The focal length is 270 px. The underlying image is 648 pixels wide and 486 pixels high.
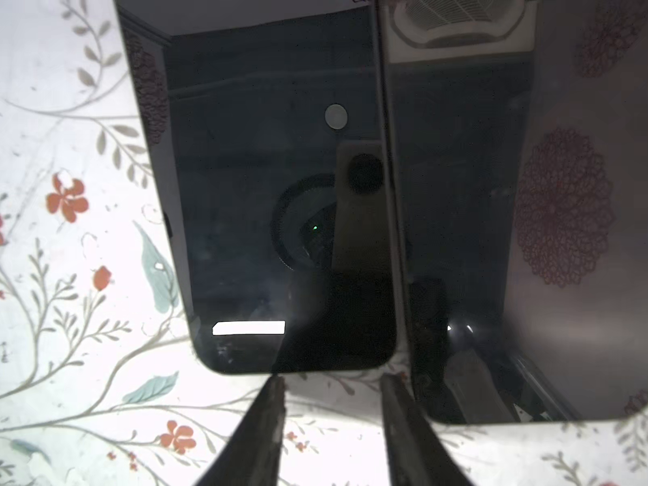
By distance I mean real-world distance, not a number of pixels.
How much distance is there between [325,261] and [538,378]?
74 mm

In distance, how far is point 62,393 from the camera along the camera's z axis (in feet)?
0.389

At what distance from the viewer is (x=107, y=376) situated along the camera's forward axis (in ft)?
0.372

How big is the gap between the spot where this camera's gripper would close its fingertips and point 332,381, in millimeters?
5

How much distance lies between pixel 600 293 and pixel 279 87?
105mm

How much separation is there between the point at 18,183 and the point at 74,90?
4.0cm

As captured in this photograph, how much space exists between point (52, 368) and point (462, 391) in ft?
0.520

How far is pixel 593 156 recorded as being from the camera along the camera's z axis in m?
0.066

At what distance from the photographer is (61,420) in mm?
122

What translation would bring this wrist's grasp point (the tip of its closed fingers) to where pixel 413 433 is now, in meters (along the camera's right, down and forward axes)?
(0.019, -0.004, -0.029)

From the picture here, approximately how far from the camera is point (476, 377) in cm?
8.4

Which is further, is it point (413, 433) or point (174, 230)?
point (174, 230)

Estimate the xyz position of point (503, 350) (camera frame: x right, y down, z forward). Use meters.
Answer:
(0.055, 0.031, 0.081)

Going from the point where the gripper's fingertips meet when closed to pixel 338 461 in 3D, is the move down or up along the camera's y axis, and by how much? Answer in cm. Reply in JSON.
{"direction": "down", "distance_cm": 3.1}

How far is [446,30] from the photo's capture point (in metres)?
0.066

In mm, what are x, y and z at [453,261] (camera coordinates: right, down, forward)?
(38, 5, 77)

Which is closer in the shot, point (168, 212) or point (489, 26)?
point (489, 26)

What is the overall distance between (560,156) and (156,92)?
0.113 m

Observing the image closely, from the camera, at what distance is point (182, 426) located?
11.3 centimetres

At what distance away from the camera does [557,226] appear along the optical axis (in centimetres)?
7.1

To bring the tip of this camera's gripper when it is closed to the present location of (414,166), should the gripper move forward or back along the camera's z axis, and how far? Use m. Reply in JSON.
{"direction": "back", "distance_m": 0.022}

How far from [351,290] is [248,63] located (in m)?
0.067

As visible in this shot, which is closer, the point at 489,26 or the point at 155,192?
the point at 489,26

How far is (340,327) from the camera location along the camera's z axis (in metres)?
0.087

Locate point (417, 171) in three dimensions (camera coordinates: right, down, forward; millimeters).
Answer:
(26, -19, 74)
